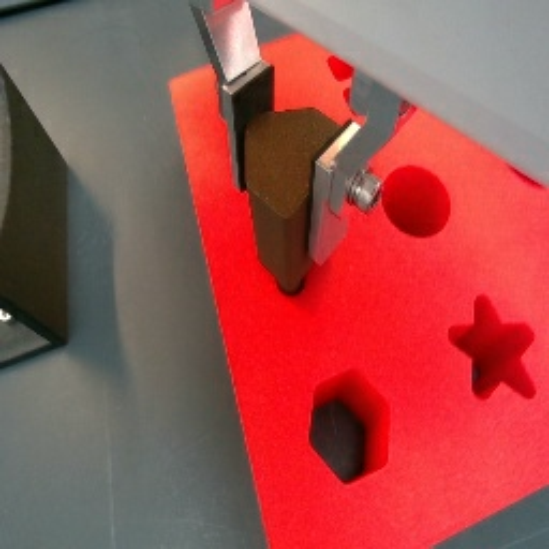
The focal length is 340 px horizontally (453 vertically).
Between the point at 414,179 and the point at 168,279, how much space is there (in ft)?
0.52

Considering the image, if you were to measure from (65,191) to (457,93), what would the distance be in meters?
0.26

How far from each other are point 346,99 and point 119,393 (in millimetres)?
192

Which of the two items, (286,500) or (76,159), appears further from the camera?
(76,159)

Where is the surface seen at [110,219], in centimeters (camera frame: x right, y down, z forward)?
(-11.4, -3.0, 24.1)

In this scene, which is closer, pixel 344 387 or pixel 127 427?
pixel 344 387

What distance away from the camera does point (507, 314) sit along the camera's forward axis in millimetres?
151

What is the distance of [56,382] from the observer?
0.20 meters

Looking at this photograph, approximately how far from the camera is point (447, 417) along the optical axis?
5.35 inches

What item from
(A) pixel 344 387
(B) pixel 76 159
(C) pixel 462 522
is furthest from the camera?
(B) pixel 76 159

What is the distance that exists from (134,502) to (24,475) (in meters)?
0.06

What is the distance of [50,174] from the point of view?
0.23 metres

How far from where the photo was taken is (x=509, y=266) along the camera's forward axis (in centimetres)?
15.9

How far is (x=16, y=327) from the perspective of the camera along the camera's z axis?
0.674ft

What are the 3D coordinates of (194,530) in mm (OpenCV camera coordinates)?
(-38, 98, 170)

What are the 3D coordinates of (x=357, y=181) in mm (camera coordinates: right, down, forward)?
(28, -22, 107)

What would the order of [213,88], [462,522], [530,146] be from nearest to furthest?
[530,146], [462,522], [213,88]

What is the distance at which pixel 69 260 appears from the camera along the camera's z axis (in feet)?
0.76

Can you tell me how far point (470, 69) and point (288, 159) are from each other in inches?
2.81

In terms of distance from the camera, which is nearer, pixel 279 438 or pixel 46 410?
pixel 279 438

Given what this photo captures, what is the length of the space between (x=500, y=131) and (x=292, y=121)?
83mm

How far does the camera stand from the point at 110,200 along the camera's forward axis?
0.811ft

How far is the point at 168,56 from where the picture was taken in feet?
0.99
